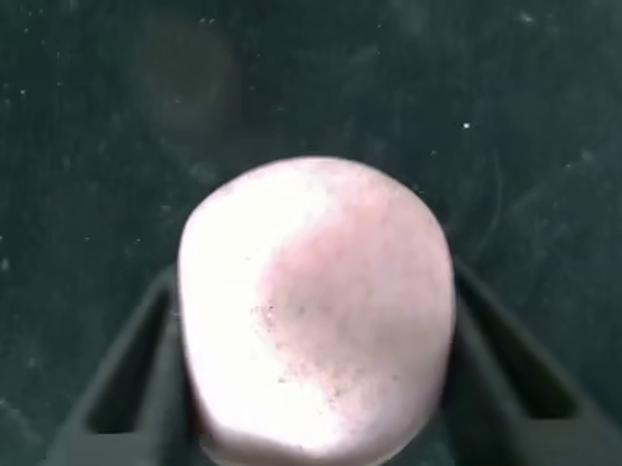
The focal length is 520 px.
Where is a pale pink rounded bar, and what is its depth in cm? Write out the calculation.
Pixel: (316, 265)
Edge pixels: (183, 332), (453, 308)
Span in the image = √((453 - 183)² + (332 - 308)²) = 271 px
True span ≈ 4.6 cm
Depth = focal length · true span / span in the image = 520 · 4.6 / 271 = 8.8 cm
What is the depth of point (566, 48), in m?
0.171
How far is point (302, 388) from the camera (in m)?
0.080
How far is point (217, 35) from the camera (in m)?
0.145
